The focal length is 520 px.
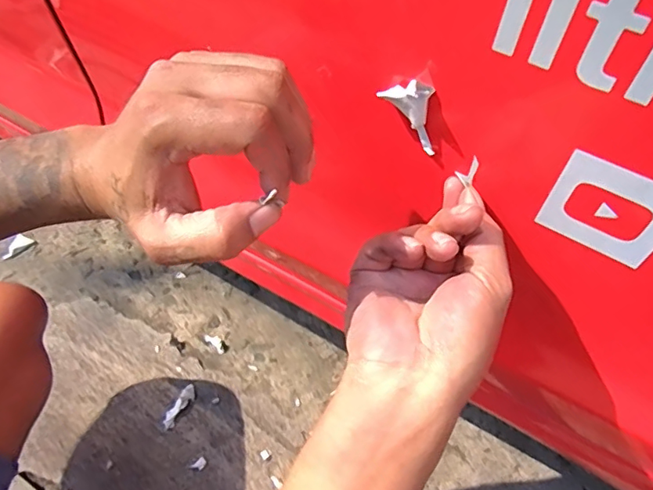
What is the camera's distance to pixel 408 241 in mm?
258

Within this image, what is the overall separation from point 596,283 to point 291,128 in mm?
192

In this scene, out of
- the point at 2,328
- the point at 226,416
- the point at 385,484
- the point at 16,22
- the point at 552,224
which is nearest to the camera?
the point at 385,484

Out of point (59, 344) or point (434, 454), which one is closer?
point (434, 454)

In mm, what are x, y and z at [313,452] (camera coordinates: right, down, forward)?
(-6, 96, 241)

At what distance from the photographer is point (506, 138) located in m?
0.29

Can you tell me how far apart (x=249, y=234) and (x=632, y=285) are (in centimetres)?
20.2

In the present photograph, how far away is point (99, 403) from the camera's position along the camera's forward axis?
0.68 metres

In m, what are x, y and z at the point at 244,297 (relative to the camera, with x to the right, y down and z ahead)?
(-0.128, 0.082, 0.808)

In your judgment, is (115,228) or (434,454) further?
(115,228)

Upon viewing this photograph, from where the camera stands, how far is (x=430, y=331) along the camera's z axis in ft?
0.80

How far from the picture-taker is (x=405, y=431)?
0.23 m

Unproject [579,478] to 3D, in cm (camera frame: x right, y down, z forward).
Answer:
(32.7, 30.2, 66.8)

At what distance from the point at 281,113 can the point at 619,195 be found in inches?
6.28

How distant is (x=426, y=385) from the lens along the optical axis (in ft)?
0.76

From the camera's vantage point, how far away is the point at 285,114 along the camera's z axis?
214 millimetres

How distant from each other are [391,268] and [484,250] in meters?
0.05

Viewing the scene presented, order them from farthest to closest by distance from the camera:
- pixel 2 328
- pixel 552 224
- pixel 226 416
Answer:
pixel 226 416, pixel 2 328, pixel 552 224

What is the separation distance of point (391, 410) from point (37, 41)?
123.0cm

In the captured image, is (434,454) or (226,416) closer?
(434,454)

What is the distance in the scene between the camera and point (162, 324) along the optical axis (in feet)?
2.49

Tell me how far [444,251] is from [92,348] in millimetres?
626

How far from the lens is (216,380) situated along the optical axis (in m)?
0.71
